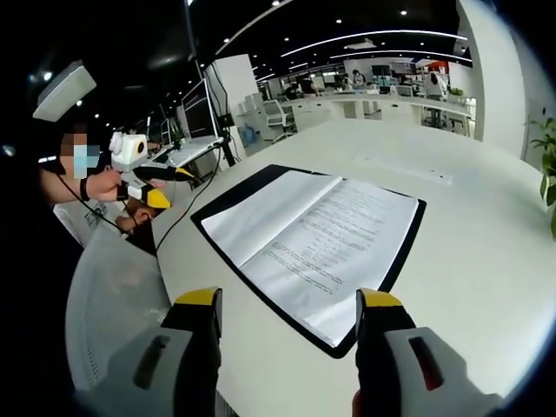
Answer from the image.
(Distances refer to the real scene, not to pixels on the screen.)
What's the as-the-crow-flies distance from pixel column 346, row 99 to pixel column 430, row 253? 105.1 in
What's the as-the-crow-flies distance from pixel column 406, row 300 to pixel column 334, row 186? 10.9 in
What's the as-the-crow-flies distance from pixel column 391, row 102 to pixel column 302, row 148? 74.6 in
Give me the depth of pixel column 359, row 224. 11.2 in
